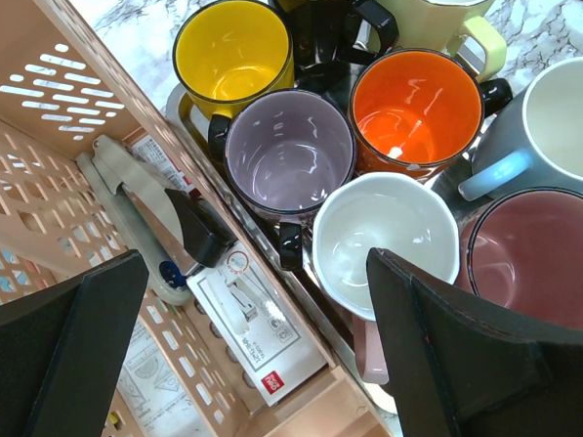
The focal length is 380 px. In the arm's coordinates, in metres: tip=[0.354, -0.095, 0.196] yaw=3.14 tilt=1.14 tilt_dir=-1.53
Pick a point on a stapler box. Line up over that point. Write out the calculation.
Stapler box: at (252, 324)
Spot straight below the gripper: (276, 279)
Gap right in the image: about -0.022 m
Gap up in the image: about -0.028 m
Image right, in the arm's axes = (cos(yaw), sin(yaw)) = (cos(3.14), sin(3.14)) = (-1.000, 0.002)
Image up, in the arm's axes = (-sin(yaw), cos(yaw)) = (-0.002, -1.000)
Move = gap right * image right + gap up * image up = -0.022 * (-1.000, 0.002) + (-0.028) * (-0.002, -1.000) = (0.022, 0.028) m
Target = tip + move = (0.354, -0.095) + (0.022, 0.028) = (0.376, -0.067) m
Distance to move = sqrt(0.022^2 + 0.028^2) = 0.036 m
Lined up before the move (within 0.02 m)? 0.036 >= 0.02, so no
